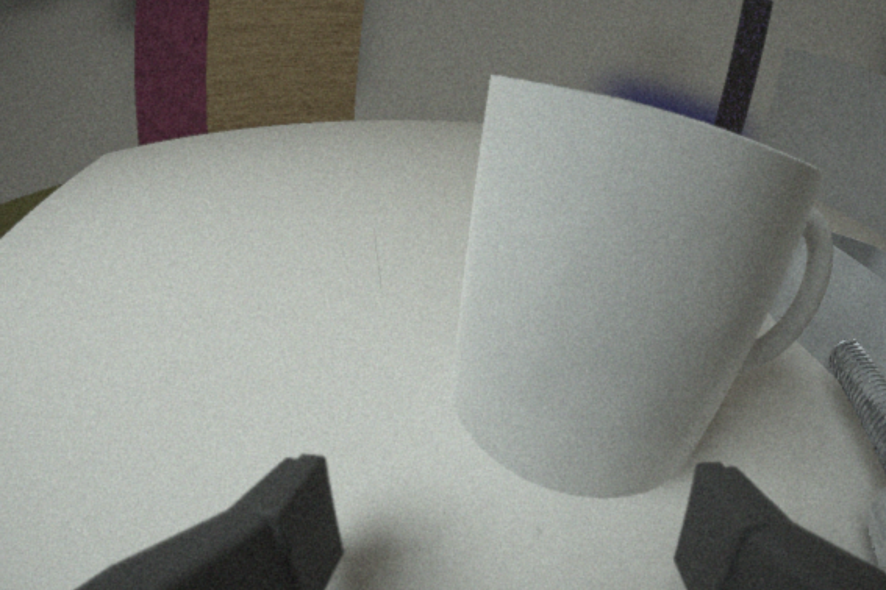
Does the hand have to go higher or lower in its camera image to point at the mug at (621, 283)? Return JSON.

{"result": "up"}

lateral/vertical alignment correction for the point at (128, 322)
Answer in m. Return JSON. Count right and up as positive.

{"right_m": -0.17, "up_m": 0.03}

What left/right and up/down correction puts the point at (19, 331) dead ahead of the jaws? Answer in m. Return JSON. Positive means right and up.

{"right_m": -0.24, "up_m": 0.03}

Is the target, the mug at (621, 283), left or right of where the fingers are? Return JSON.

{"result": "right"}

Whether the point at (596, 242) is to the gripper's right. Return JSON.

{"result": true}

